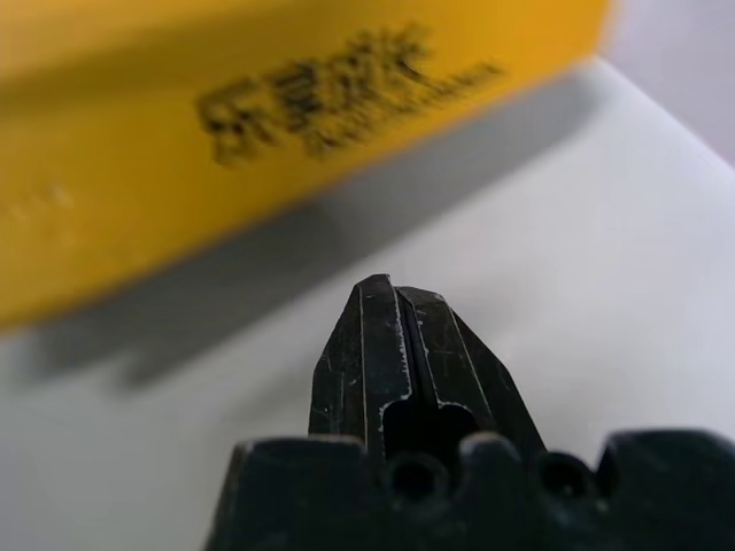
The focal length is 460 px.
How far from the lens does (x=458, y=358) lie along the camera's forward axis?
7.2cm

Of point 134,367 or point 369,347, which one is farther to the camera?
point 134,367

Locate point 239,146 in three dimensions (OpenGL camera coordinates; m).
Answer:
(-0.024, 0.025, -0.088)

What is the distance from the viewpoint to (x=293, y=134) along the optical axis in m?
0.093

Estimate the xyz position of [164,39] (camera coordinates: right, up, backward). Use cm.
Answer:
(-3.2, 3.8, -7.3)

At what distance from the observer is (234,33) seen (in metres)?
0.078

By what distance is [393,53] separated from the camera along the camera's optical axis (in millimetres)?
99

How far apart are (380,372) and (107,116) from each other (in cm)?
6.1

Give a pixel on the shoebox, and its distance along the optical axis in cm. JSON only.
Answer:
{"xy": [231, 115], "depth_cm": 8.5}

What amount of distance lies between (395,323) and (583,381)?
3.09 inches

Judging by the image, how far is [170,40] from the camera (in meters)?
0.073

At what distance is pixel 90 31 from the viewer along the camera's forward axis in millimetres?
71

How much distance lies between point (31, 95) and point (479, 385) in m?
0.082

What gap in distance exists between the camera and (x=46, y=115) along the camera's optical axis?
0.233 feet

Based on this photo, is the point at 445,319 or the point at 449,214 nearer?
the point at 445,319

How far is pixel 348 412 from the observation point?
63mm

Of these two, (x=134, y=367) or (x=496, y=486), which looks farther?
(x=134, y=367)
